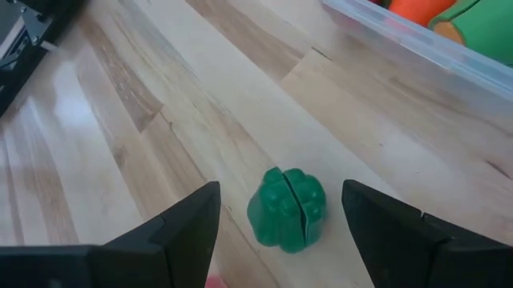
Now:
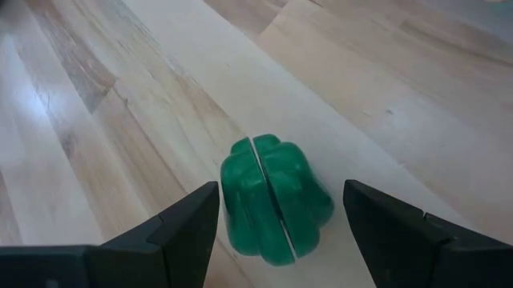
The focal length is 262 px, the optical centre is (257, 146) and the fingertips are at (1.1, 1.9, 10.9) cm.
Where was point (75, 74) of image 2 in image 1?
[127, 99]
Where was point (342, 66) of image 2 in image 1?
[346, 107]
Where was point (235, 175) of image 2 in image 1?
[271, 198]
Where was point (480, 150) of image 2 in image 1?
[448, 178]
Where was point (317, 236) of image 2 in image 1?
[319, 232]
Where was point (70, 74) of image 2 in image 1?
[122, 99]
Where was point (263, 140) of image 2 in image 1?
[292, 173]
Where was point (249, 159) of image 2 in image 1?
[283, 187]
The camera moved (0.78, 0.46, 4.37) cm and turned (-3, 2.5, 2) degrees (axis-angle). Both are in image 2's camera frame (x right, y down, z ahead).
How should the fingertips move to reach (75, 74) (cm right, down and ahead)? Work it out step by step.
In image 1: (127, 99)
Lens distortion: small
Corrected for the turn = (127, 99) rotated by (3, -2.5, -2) degrees = (109, 88)
Disparity in x = 109 - 75 = 34 px
Pixels from centre = 109 - 257 = -148 px
Depth = (focal length * move right - pixels from centre * move ahead) / disparity = (262 * 0.78 - (-148) * 4.37) / 34 = (204.36 - (-646.76)) / 34 = 851.12 / 34 = 25.0 cm
Right of the camera ≈ -17.6 cm
Down from the camera ≈ -7.0 cm
Offset = (right, down, depth) - fingertips = (-17.6, -7.0, 25.0) - (1.1, 1.9, 10.9) = (-18.7, -8.9, 14.1) cm
Between the fingers? no
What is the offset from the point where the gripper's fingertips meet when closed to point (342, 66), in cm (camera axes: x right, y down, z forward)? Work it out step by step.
In image 1: (346, 107)
Lens distortion: small
Corrected for the turn = (346, 107) rotated by (3, -2.5, -2) degrees = (333, 91)
Disparity in y = 91 - 66 = 25 px
Pixels from centre = 91 - 146 = -55 px
Depth = (focal length * move down - pixels from centre * move ahead) / disparity = (262 * 0.46 - (-55) * 4.37) / 25 = (120.52 - (-240.35)) / 25 = 360.87 / 25 = 14.4 cm
Right of the camera = (x - centre x) * depth / focal length = (342 - 257) * 14.4 / 262 = 4.7 cm
Down from the camera = (y - centre y) * depth / focal length = (66 - 146) * 14.4 / 262 = -4.4 cm
Offset = (right, down, depth) - fingertips = (4.7, -4.4, 14.4) - (1.1, 1.9, 10.9) = (3.6, -6.3, 3.5) cm
Between the fingers? no
